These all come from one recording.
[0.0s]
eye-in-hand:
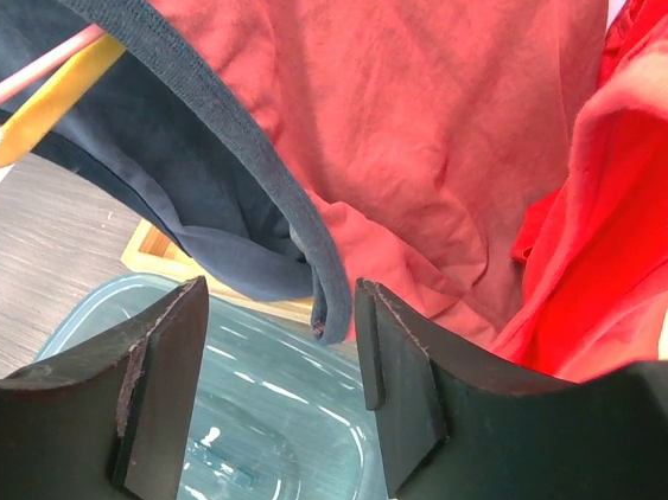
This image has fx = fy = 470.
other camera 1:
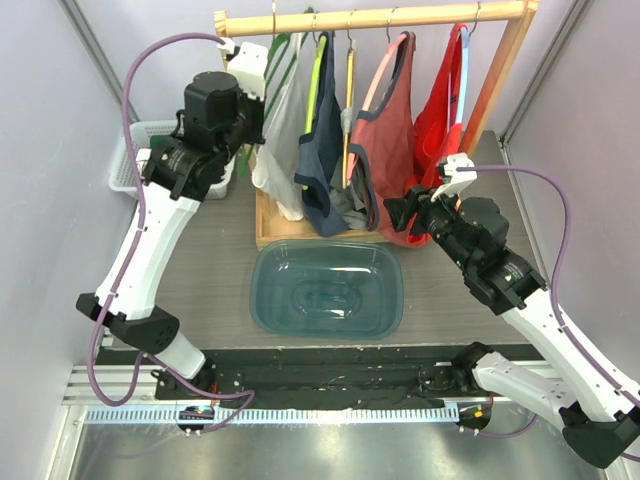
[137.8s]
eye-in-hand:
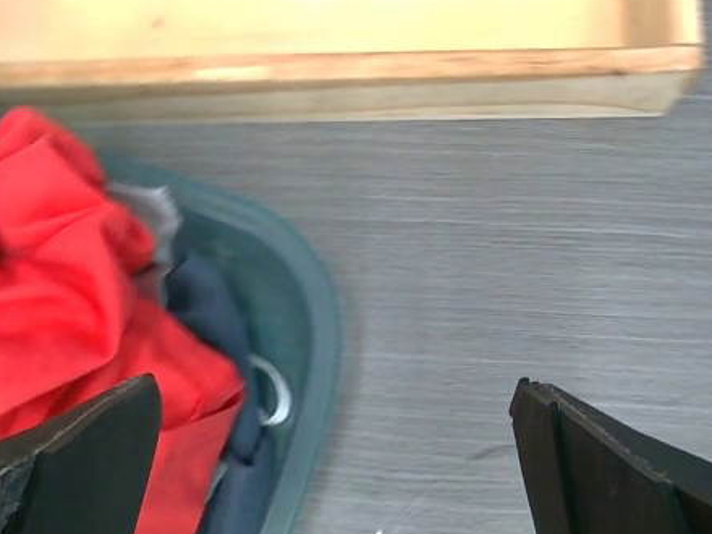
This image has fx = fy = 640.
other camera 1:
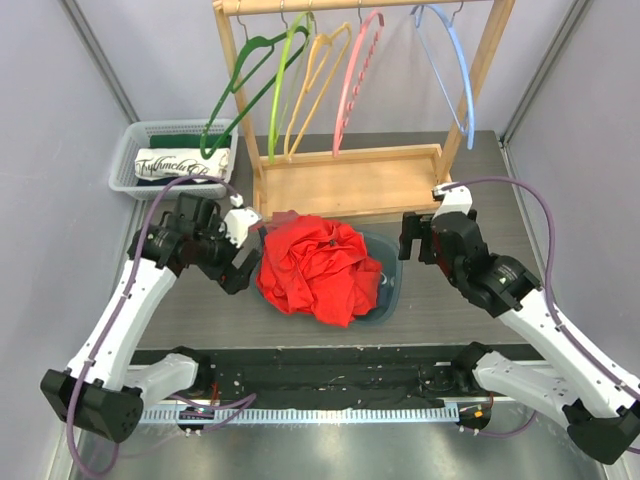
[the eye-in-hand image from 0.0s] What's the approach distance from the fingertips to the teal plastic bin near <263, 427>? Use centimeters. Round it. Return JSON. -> {"result_cm": 6}
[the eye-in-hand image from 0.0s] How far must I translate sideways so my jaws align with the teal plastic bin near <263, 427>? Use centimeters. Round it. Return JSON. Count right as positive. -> {"right_cm": -2}
